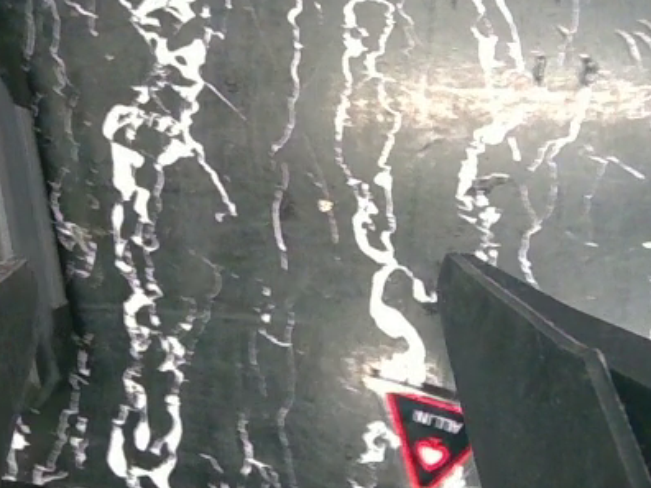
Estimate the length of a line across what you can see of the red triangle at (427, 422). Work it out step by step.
Real span ≈ 4.3 cm
Edge pixels: (419, 391), (444, 479)
Span in the image = √((444 − 419)² + (479 − 391)²) = 91 px
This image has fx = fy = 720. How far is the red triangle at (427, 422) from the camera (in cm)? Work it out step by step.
Distance = focal length × real span ÷ span in the image = 720 × 4.3 ÷ 91 = 34.0 cm
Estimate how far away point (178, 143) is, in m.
0.39
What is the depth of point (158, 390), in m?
0.39
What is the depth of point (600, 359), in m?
0.09
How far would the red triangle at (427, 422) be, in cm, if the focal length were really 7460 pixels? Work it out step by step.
Distance = focal length × real span ÷ span in the image = 7460 × 4.3 ÷ 91 = 352.5 cm
